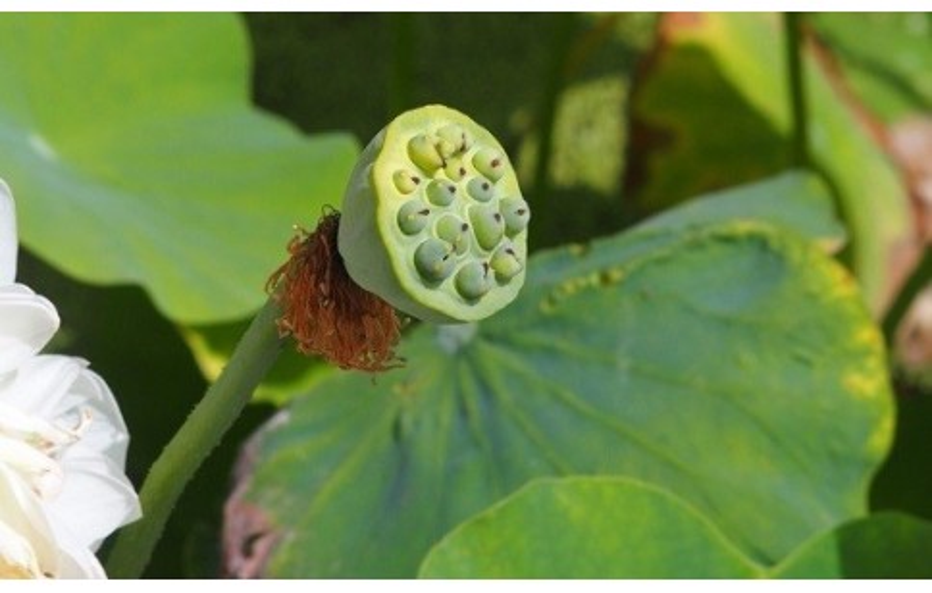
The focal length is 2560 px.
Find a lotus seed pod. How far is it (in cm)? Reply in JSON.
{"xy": [436, 218], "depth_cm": 94.4}
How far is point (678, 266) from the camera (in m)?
1.54
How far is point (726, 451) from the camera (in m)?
1.50
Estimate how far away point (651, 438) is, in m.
1.49
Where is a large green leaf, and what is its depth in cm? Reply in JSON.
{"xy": [597, 401], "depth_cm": 149.8}
